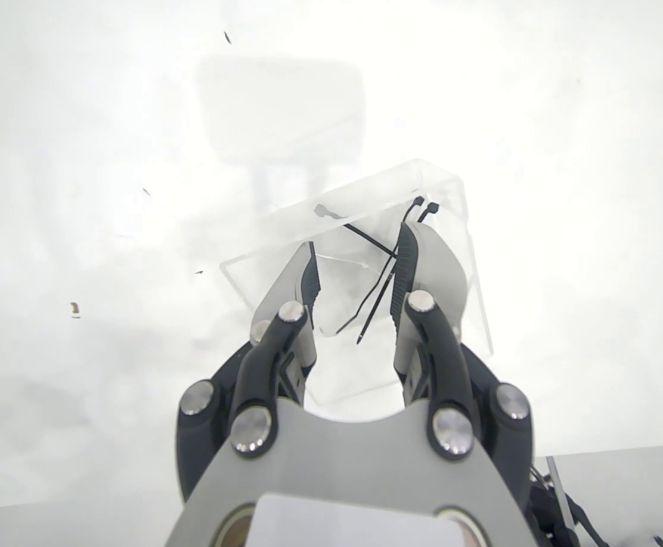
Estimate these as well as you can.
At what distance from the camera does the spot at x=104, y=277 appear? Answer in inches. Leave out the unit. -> 6.3
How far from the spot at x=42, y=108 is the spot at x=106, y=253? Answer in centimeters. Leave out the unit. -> 6.8
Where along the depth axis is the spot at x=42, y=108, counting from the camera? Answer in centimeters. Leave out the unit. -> 11.4
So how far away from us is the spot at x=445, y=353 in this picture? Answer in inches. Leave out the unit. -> 2.8
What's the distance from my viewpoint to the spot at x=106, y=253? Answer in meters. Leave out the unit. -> 0.152
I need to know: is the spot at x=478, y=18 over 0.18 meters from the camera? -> no
